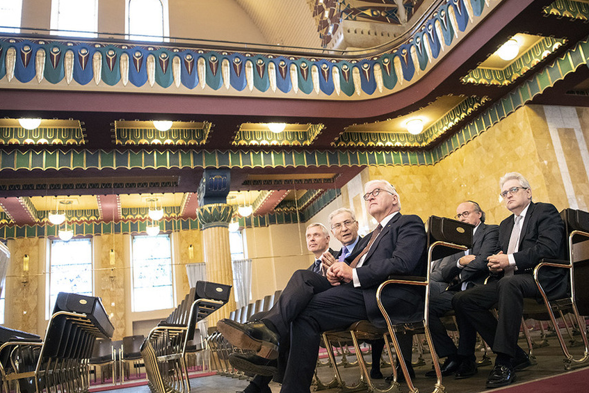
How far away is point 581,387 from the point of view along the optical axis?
2047 mm

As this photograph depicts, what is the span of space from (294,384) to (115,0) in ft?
42.7

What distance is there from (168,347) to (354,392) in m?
2.27

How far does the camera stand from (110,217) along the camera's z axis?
15.1 metres

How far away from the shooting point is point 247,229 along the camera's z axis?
16.3 meters

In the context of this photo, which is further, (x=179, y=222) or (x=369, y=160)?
(x=179, y=222)

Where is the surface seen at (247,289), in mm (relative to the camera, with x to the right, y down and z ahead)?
(-1445, 2895, 14885)

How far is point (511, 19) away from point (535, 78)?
2.34 meters

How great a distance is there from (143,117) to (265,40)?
7258 mm

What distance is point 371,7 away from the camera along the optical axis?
1102 cm

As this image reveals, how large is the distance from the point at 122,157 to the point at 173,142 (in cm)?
109

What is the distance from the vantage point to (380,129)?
11.0m

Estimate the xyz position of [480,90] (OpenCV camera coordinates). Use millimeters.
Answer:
(3452, -1977, 8854)

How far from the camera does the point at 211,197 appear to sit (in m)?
10.9

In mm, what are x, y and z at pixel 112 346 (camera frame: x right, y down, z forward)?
(-4493, 3690, 11885)

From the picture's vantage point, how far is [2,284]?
167 cm

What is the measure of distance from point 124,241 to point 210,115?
27.4 ft

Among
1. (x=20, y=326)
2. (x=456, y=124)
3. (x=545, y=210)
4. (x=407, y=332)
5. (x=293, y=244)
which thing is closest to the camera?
(x=407, y=332)

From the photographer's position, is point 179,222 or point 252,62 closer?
point 252,62

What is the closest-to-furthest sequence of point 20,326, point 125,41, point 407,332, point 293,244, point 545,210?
1. point 407,332
2. point 545,210
3. point 125,41
4. point 20,326
5. point 293,244

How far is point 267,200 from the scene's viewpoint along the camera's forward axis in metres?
14.7

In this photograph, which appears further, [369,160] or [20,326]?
[20,326]

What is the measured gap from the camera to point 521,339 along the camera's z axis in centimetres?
577
